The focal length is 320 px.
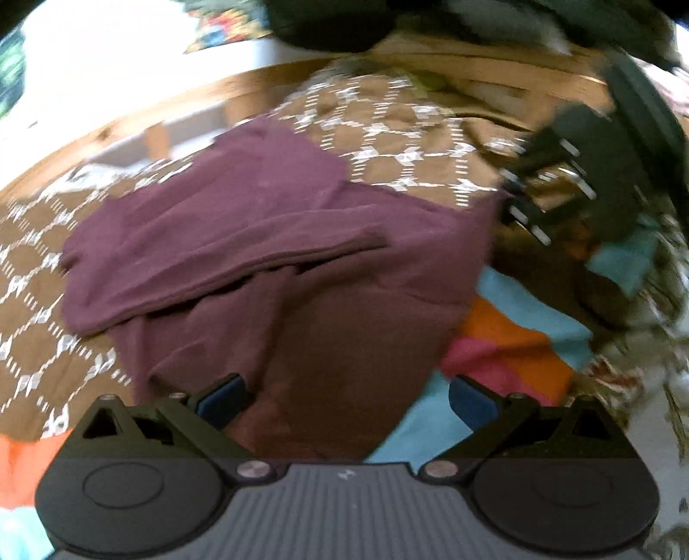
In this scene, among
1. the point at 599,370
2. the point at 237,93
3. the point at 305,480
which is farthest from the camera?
the point at 237,93

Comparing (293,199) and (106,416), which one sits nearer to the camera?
(106,416)

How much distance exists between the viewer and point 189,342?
23.4cm

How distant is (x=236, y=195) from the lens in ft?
1.33

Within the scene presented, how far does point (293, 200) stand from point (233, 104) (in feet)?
1.36

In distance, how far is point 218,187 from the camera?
412 millimetres

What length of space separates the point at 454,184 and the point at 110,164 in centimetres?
65.9

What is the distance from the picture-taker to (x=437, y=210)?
0.31 m

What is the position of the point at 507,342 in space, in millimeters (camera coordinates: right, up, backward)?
(111, -31, -201)

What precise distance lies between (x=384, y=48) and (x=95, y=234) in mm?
713

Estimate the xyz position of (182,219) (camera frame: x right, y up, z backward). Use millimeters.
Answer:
(-218, 104, -373)

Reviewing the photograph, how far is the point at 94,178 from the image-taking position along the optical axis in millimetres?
443

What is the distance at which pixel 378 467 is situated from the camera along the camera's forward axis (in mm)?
59

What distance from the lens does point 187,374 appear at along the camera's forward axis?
20.6 cm

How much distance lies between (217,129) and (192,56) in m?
0.20

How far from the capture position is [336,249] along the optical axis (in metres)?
0.28

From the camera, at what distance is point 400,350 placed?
0.21 meters

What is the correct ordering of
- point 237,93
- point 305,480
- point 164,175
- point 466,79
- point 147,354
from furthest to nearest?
point 237,93 > point 466,79 > point 164,175 > point 147,354 > point 305,480

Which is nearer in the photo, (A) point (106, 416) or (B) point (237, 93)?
(A) point (106, 416)

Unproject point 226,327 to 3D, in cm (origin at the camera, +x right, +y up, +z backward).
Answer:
(-9.6, -2.3, -23.9)

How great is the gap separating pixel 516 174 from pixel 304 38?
45.1 centimetres

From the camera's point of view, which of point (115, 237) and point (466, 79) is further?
point (466, 79)
